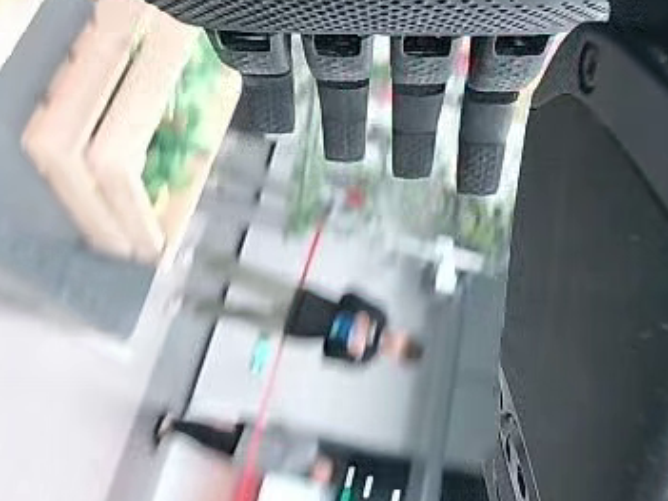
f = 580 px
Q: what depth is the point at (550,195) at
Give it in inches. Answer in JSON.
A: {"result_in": 2.9}
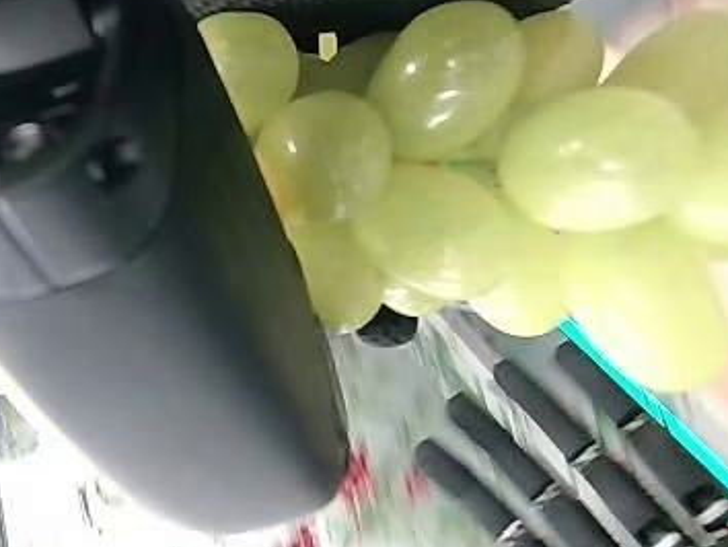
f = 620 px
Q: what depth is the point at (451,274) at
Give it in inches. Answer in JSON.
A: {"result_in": 4.1}
